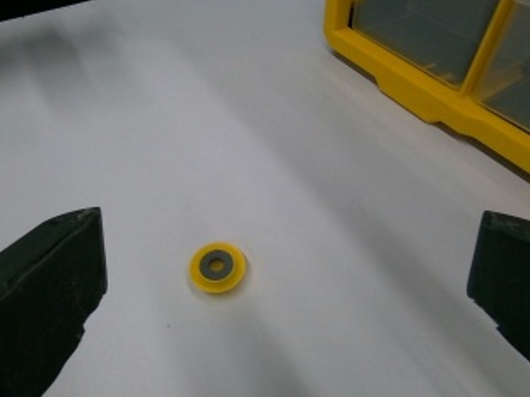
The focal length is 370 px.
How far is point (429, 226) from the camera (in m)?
0.21
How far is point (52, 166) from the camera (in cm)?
26.0
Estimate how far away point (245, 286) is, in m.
0.19
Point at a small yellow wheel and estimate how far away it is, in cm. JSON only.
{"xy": [217, 264], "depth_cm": 20.1}
